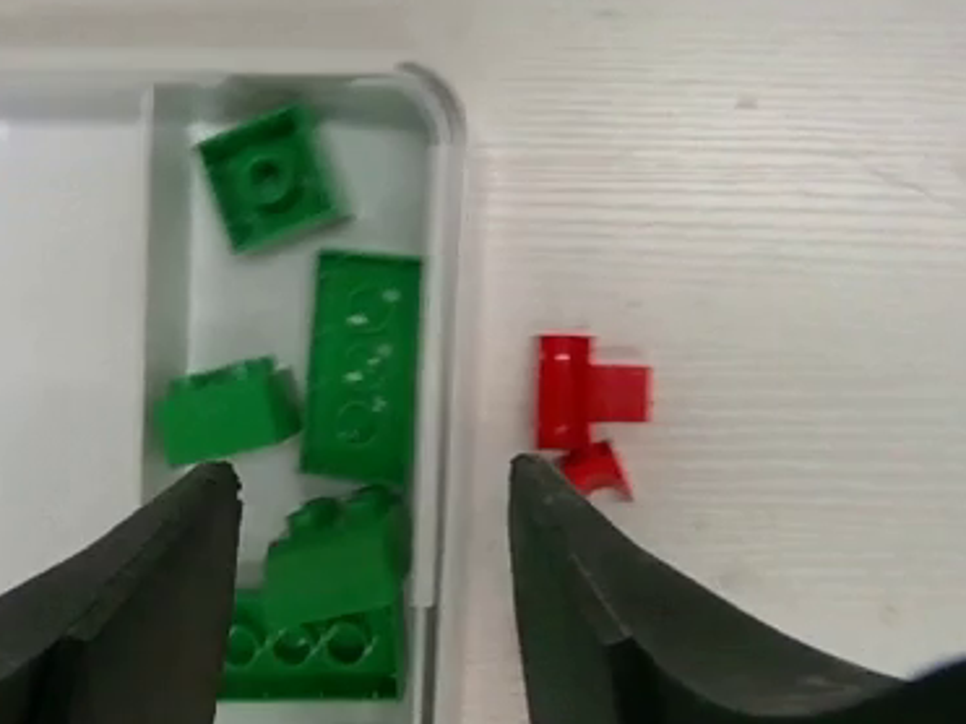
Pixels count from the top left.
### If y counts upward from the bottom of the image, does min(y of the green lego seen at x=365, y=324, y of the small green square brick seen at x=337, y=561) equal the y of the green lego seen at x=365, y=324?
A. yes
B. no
B. no

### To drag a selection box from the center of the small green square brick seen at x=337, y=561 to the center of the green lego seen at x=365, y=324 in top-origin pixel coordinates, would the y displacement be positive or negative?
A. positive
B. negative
B. negative

